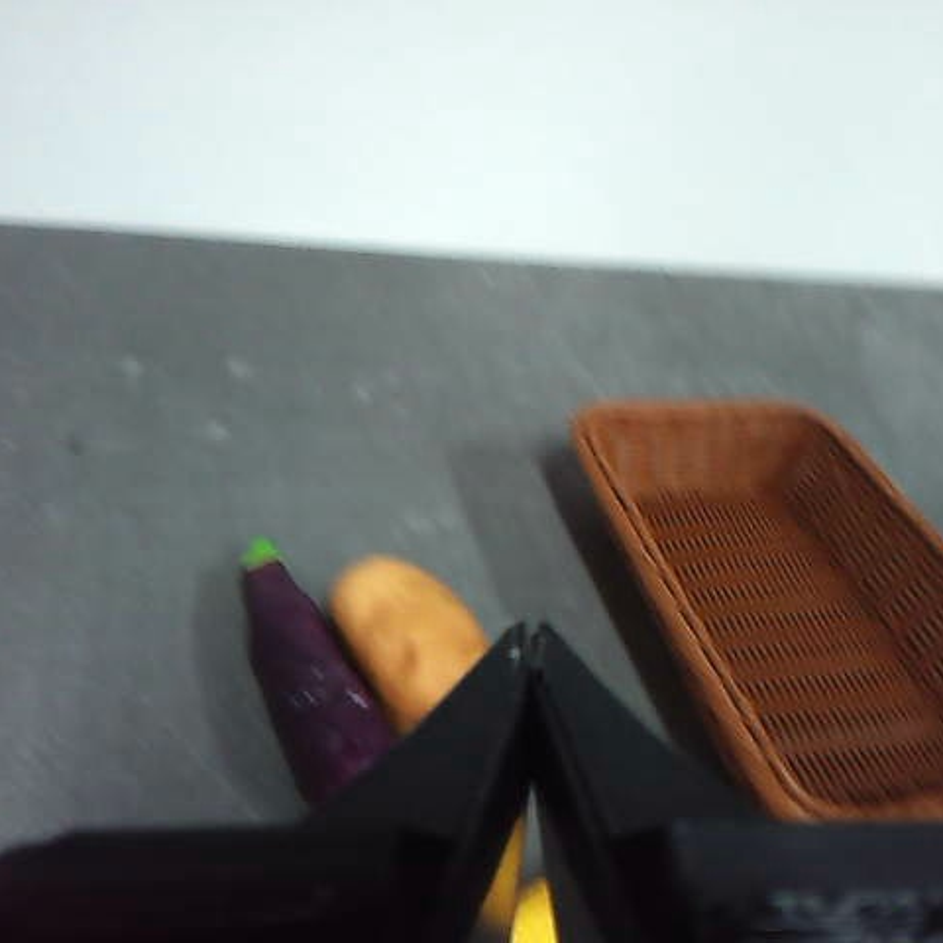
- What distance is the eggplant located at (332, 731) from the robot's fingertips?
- About 25.2 cm.
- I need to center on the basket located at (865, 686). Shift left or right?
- Right.
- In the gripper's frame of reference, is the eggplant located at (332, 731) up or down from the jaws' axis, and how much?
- 15.2 cm down.
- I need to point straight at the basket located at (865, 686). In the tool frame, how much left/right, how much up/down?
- 18.3 cm right, 20.9 cm down.
